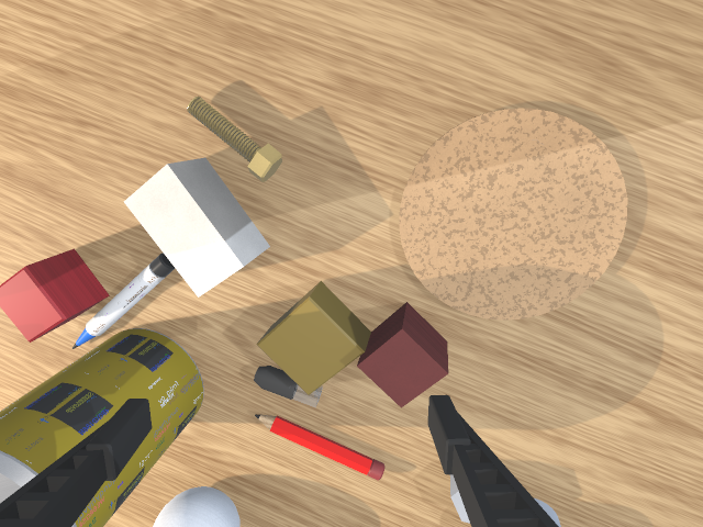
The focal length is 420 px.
Q: From the camera's point of view, which is nearer: the can at [92, 404] or the plug at [285, 385]?
A: can
Q: What's the camera depth reading for the cube at [404, 356] in metres? Leave out the unit.
A: 0.202
Q: The bolt at [237, 139] or the pencil at [323, 446], farther from camera?
A: pencil
Q: Given 0.1 m, is the coaster at [513, 214] nearer the camera than that? (Y/N)
A: N
